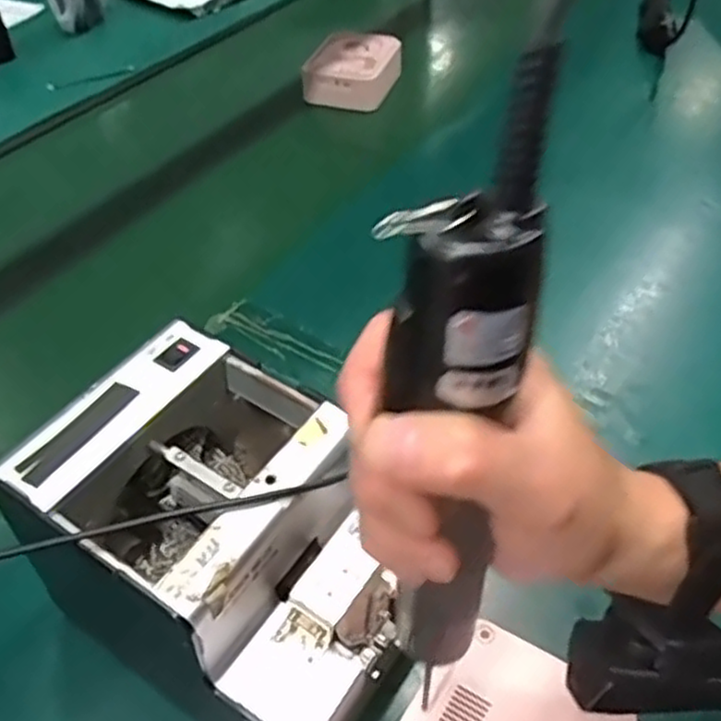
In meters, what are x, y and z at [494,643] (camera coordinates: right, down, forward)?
(0.070, 0.148, 0.385)

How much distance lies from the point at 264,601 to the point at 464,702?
0.11m

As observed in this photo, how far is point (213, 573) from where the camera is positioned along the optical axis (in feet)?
0.99

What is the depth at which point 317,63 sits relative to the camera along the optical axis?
0.89 metres

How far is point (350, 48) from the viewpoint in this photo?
910 millimetres

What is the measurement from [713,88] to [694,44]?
0.06 metres

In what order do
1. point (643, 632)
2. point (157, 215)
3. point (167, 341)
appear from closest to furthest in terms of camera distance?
point (643, 632) < point (167, 341) < point (157, 215)

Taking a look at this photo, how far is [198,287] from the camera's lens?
115.6 cm

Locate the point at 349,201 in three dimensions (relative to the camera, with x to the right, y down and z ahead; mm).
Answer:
(-13, -186, 856)

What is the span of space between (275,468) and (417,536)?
10.9cm

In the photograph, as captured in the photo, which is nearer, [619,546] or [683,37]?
[619,546]

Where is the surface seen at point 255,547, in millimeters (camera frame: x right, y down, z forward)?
(-45, 80, 316)

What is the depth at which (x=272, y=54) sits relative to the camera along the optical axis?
1.28 m

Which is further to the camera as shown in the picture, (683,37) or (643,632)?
(683,37)

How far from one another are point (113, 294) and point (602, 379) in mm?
813

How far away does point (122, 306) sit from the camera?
1.15 meters

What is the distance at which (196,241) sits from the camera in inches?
44.05

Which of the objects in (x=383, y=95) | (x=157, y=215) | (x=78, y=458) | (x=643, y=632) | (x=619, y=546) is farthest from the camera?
(x=157, y=215)

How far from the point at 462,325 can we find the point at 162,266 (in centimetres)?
100.6

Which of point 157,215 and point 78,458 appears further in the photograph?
point 157,215

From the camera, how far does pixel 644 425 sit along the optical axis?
54.7cm

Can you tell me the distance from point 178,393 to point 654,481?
223 millimetres

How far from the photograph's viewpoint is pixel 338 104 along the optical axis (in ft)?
2.94
